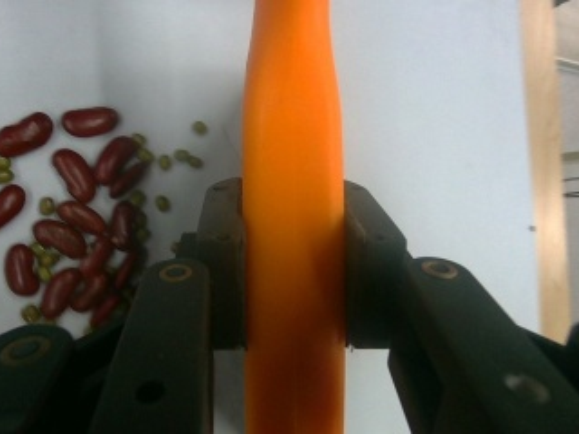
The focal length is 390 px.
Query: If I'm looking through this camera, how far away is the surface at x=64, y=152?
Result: 0.110 m
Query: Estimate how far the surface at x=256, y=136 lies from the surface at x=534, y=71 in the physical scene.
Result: 0.320 m
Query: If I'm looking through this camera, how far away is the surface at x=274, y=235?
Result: 0.067 m
